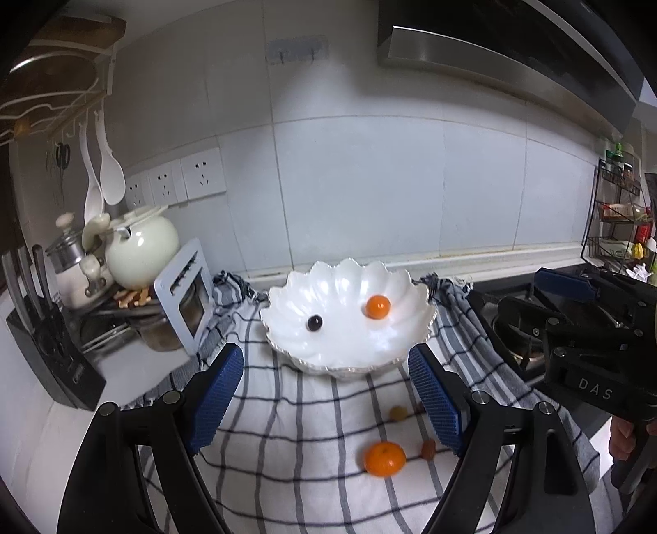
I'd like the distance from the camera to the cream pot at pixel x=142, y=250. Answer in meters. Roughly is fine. 0.34 m from the camera.
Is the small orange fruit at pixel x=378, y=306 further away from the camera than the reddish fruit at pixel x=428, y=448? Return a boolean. true
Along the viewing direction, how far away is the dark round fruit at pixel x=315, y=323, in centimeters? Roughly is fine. About 43 cm from the camera.
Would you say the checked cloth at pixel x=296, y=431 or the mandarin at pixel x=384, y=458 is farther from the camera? The more distant is the checked cloth.
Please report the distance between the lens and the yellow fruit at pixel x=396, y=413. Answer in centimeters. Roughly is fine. About 29 cm from the camera.
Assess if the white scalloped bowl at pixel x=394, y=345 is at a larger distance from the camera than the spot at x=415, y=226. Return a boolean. false
